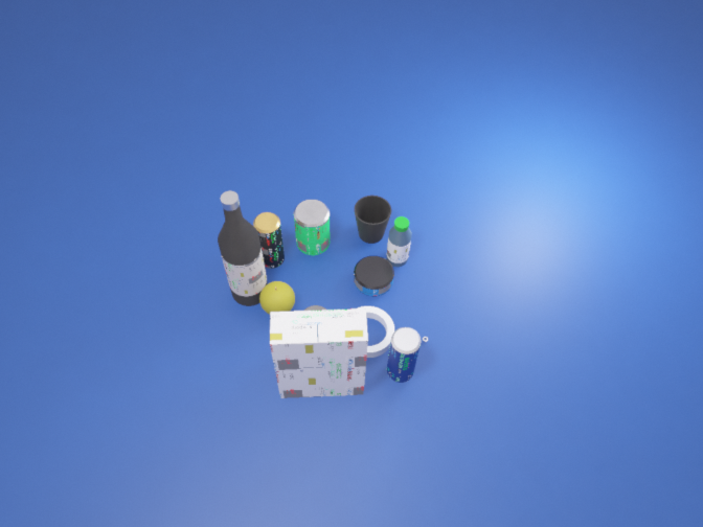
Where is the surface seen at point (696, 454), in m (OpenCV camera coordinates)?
(0.630, 0.349, 1.141)

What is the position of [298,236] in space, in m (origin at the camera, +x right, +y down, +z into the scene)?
(-0.112, -0.056, 1.334)

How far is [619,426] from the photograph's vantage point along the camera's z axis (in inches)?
46.01

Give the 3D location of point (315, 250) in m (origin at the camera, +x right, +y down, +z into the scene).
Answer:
(-0.077, -0.028, 1.353)

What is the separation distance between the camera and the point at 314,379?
1.12 m

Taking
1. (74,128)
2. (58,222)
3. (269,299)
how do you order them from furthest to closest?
(74,128)
(58,222)
(269,299)

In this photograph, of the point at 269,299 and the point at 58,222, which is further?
the point at 58,222

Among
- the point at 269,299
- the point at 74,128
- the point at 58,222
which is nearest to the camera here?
the point at 269,299

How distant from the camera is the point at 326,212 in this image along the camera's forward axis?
1301 mm

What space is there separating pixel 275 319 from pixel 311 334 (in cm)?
6.4

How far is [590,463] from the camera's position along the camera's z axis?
1129mm

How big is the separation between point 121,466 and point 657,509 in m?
0.94

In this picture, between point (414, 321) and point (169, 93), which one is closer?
point (414, 321)

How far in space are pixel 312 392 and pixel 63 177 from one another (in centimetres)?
81.1

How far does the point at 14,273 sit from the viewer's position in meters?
1.34

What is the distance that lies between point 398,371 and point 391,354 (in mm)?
48

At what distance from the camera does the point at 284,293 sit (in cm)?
124.6

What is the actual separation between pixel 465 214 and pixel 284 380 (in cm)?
59.4

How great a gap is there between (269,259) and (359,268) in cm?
18.9

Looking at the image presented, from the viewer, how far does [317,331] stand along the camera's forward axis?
1.02 metres

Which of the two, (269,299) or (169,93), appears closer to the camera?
(269,299)

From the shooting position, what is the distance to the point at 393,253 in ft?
4.34

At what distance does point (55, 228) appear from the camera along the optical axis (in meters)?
1.40
